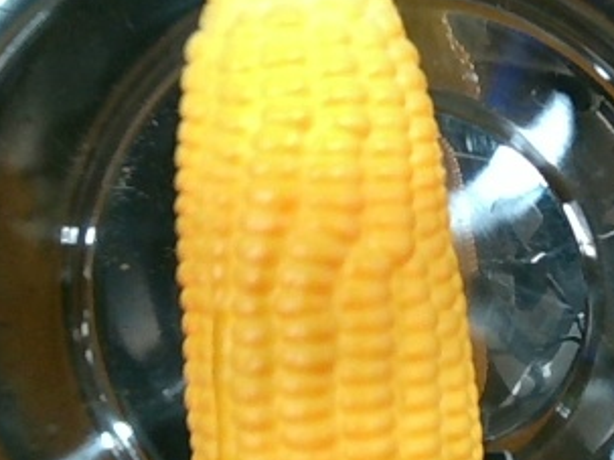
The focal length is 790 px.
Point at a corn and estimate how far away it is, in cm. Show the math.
Location: (331, 258)
Endpoints: (179, 262), (452, 236)
Size in pixels = √((452 - 179)² + (262 - 236)²) = 274 px
Physical size ≈ 4.6 cm
Depth = focal length × physical size / size in pixels = 790 × 4.6 / 274 = 13.3 cm
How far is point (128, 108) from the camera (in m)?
0.21
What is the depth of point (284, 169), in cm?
12.5
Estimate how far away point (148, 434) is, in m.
0.23
